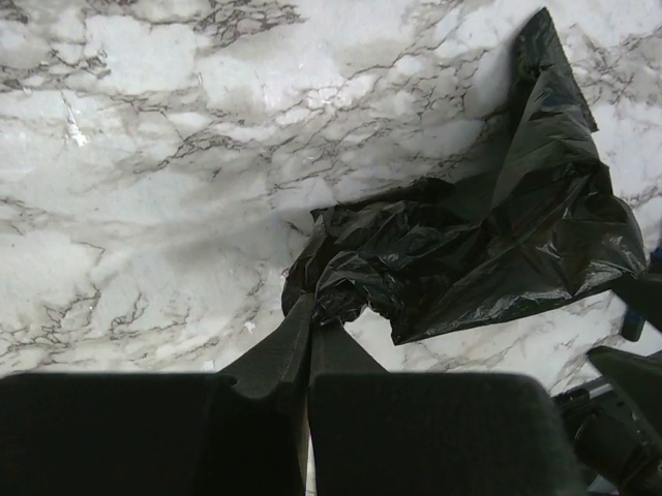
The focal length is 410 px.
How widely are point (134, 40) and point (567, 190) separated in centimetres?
24.4

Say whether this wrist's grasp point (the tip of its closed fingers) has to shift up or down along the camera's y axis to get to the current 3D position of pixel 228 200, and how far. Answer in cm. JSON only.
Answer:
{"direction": "up", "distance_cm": 5.3}

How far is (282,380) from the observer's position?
0.245 ft

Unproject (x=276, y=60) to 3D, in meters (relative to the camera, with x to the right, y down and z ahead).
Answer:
(-0.037, -0.124, 0.260)

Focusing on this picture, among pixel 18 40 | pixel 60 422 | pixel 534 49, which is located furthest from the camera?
pixel 534 49

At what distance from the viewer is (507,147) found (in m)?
0.346

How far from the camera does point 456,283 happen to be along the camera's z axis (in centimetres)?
16.7

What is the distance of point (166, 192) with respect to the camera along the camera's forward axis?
253 mm

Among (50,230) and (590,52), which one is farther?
(590,52)

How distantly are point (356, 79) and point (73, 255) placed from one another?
216 mm

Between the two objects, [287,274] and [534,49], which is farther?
[534,49]

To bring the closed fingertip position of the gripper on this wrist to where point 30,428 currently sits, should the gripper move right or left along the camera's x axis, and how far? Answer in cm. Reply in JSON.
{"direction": "left", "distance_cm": 1.6}

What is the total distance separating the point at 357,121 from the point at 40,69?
19.0cm

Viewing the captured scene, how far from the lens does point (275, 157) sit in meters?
0.274

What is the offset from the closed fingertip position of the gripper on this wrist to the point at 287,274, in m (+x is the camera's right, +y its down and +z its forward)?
(-0.028, -0.003, 0.146)

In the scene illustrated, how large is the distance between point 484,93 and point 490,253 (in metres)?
0.208

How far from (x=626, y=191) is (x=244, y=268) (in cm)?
39.7

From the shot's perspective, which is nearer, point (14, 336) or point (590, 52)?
point (14, 336)

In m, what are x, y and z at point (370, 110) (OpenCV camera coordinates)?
(0.026, -0.103, 0.292)

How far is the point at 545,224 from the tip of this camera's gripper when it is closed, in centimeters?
10.6

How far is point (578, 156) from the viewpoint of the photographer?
0.195 metres

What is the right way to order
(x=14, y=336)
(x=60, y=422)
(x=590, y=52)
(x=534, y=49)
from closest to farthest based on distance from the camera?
(x=60, y=422) → (x=14, y=336) → (x=534, y=49) → (x=590, y=52)

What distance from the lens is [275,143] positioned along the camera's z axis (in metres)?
0.272

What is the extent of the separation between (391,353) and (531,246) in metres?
0.202

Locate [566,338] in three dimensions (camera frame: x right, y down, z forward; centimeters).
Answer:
(25.0, 9.2, 43.3)

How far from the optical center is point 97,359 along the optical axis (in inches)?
10.23

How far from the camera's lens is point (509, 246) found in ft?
0.563
